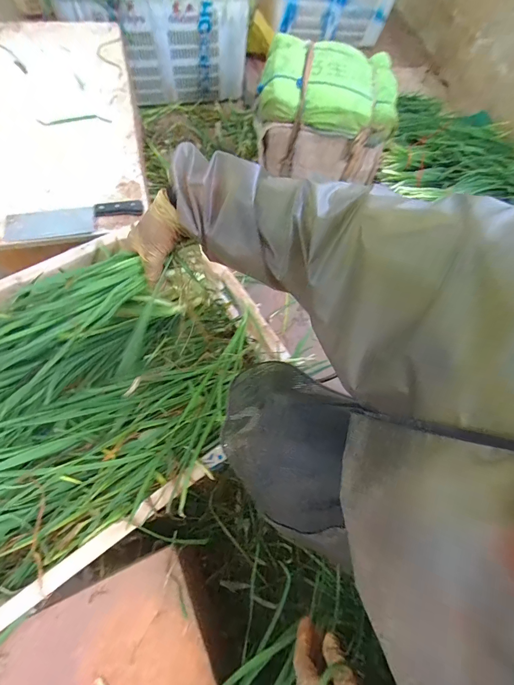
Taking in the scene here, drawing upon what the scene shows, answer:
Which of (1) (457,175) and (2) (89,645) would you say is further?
(1) (457,175)

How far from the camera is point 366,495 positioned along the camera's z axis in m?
0.285

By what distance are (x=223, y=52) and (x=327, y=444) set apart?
1.332 metres

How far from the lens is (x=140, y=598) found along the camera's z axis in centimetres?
43.4

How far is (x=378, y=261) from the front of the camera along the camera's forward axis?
0.901ft

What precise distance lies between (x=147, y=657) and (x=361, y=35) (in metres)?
2.008

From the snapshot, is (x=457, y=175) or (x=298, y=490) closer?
(x=298, y=490)

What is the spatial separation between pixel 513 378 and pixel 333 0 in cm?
169.3

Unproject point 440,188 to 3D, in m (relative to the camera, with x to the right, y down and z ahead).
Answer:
(0.592, -0.497, 0.988)

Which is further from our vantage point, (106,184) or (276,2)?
(276,2)

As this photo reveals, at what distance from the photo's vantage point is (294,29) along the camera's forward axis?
1.364m

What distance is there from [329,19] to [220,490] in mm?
1727

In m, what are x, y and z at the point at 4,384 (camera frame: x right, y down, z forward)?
(-0.422, 0.071, 0.511)

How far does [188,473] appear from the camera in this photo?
0.460 m

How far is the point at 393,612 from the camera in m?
0.274

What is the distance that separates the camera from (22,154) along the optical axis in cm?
70.3

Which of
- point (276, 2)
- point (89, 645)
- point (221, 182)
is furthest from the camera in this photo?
point (276, 2)

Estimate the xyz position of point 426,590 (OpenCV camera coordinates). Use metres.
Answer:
(0.136, 0.199, 0.245)

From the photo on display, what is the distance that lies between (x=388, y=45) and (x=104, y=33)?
1.364 meters

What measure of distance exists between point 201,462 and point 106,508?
0.547 ft

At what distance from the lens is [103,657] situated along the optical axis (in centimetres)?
40.7

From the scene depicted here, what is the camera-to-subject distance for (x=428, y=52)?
1.408 metres

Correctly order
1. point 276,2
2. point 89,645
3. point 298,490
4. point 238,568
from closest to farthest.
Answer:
point 298,490, point 89,645, point 238,568, point 276,2
